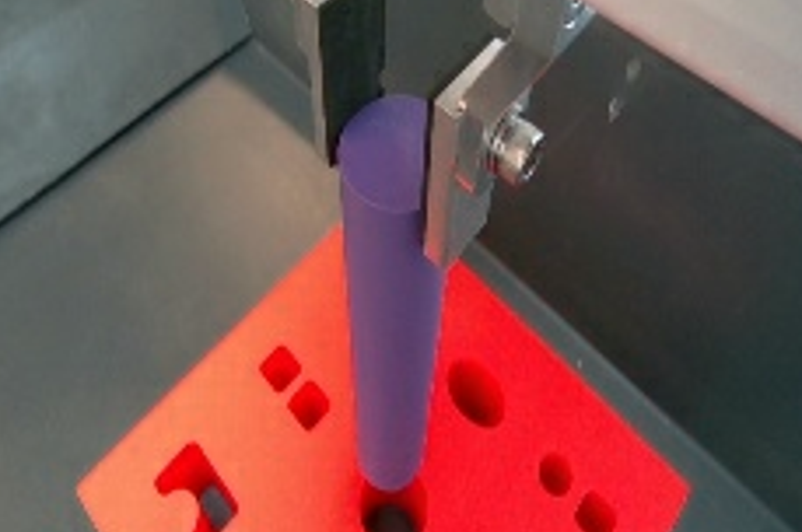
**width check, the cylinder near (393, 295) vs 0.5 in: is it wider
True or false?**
true

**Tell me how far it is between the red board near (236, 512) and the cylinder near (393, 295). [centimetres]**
About 18.4 cm, straight-line.

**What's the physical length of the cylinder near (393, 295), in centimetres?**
About 14.5 cm.

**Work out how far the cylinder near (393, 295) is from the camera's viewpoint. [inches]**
Approximately 6.3 in.

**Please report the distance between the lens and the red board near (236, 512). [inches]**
Close to 11.8 in.

